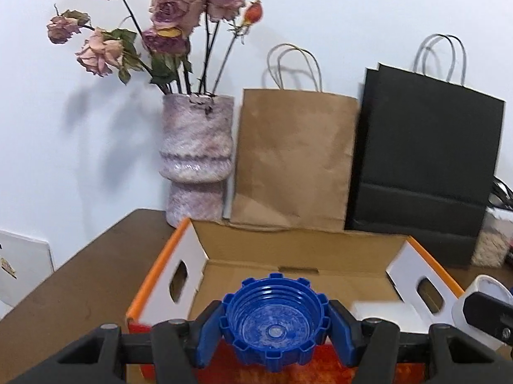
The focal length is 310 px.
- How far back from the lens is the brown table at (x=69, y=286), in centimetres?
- 34.3 cm
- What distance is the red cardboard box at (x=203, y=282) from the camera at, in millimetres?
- 400 mm
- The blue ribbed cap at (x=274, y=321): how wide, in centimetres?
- 4.9 cm
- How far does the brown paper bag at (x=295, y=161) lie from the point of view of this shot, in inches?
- 20.7 in
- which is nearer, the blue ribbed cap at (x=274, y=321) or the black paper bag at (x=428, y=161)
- The blue ribbed cap
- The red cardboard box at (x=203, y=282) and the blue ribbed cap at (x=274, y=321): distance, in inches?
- 10.6 in
